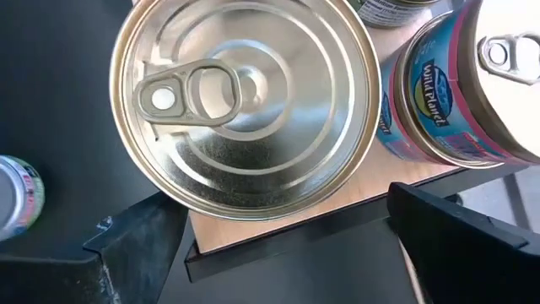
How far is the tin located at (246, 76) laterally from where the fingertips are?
left 1.8 cm
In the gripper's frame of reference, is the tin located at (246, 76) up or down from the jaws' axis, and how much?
up 4.7 cm
